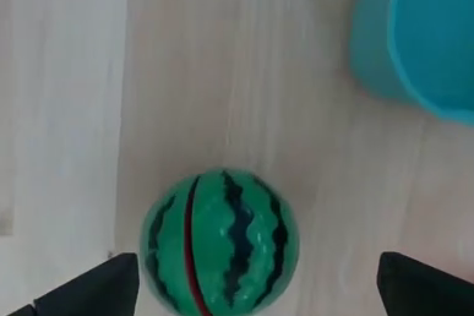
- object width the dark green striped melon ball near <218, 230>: 5.7 cm
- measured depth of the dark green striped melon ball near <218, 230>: 13.3 cm
